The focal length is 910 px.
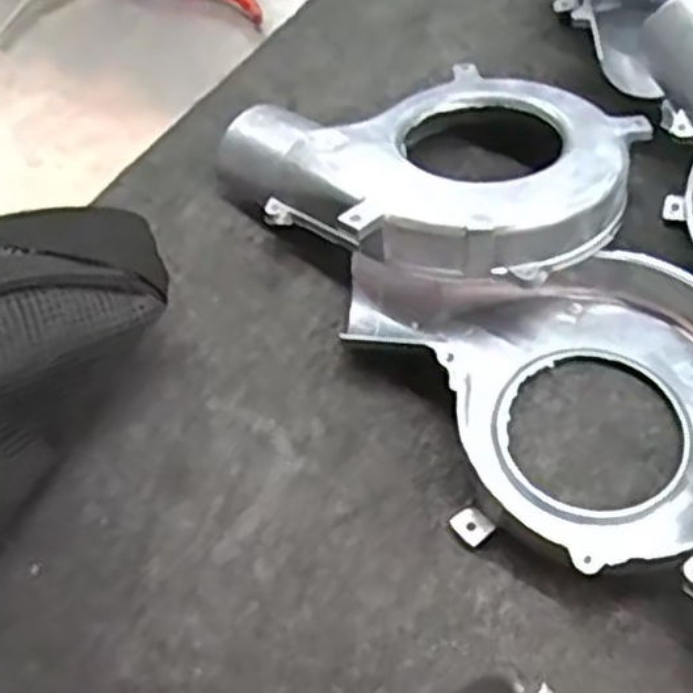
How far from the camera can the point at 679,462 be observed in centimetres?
39.6

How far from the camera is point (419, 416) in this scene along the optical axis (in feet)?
1.379

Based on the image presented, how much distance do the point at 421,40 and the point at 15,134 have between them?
0.257m

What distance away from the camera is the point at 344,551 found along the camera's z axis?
15.19 inches

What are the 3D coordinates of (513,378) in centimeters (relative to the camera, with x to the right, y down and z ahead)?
(7.9, 1.5, 42.6)

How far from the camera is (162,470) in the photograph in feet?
1.357

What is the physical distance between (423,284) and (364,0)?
24.4cm

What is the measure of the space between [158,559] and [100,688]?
0.056 metres

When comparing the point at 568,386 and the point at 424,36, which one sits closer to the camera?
the point at 568,386

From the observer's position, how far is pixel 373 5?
0.594 metres

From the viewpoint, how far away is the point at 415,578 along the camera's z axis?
1.241 feet

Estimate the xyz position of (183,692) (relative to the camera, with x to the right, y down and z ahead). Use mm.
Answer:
(-64, 136, 356)

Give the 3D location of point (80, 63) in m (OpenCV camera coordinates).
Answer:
(-0.169, -0.180, 0.593)

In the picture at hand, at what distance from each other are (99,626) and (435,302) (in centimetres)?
21.6

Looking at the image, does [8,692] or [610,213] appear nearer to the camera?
[8,692]

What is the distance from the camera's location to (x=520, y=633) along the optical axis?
1.186 ft

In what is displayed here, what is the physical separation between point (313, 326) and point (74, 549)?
0.502ft

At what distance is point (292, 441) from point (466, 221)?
0.127m

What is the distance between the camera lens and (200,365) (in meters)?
0.449

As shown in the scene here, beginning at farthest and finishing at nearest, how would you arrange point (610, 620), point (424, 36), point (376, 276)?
1. point (424, 36)
2. point (376, 276)
3. point (610, 620)

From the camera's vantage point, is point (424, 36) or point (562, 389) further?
point (424, 36)

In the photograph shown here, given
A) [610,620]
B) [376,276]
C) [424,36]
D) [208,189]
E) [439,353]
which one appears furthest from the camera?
[424,36]

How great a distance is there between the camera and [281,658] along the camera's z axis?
36.2 centimetres
